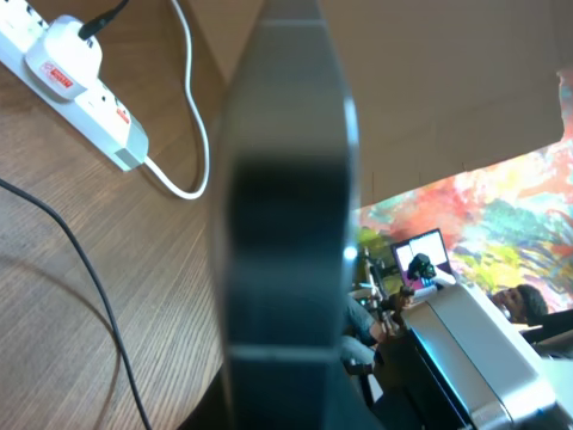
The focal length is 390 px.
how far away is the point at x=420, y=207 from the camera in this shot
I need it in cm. Somewhere near 230.8 cm.
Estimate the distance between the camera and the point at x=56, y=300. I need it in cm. About 29.0 cm from the camera.
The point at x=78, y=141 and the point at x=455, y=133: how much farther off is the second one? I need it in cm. Close to 47.3 cm.
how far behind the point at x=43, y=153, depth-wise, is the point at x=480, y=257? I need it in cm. Around 207.7 cm deeper.
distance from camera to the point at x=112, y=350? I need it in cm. Approximately 32.5 cm.
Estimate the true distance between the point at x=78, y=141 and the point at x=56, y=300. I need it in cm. ~15.8 cm
